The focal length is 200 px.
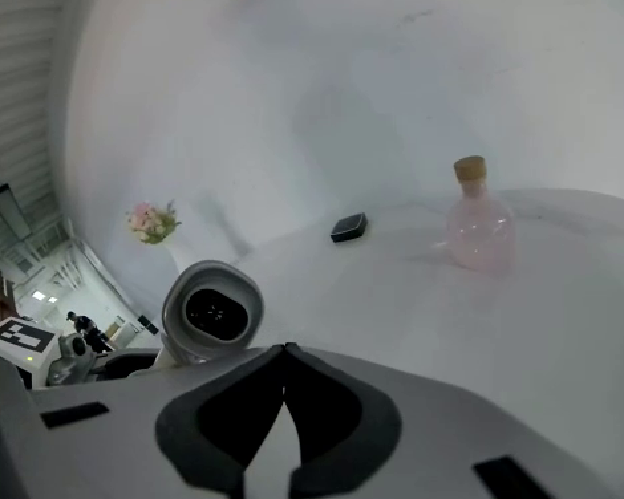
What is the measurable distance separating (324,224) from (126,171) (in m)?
0.913

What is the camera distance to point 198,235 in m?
0.721

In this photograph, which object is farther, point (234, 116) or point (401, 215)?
point (234, 116)

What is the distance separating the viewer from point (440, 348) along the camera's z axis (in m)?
0.149

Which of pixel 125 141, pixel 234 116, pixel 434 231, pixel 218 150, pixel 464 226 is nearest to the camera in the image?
pixel 464 226

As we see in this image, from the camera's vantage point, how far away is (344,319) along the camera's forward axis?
234 mm

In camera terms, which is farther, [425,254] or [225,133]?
[225,133]

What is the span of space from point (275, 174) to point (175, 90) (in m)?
0.397

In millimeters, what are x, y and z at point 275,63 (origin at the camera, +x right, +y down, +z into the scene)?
(-66, -398, 330)

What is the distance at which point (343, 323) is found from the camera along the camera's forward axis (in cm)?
23.0

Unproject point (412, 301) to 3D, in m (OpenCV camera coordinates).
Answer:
(0.108, 0.056, 0.206)

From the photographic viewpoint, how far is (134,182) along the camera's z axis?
2.181ft

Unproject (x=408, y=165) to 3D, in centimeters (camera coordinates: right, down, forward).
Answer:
(20.4, -17.4, 38.9)

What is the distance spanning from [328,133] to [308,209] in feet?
0.636

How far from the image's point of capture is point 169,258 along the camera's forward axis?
92.1cm

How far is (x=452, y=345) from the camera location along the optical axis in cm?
14.5

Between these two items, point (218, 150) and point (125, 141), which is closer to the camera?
point (218, 150)

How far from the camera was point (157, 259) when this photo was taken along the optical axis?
3.227 ft

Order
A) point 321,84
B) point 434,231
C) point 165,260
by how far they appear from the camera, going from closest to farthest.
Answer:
1. point 434,231
2. point 321,84
3. point 165,260

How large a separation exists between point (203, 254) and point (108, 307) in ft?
13.649

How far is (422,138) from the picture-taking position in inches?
13.82

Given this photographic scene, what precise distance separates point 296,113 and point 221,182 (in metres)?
0.308

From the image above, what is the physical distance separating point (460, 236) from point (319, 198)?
0.353 meters
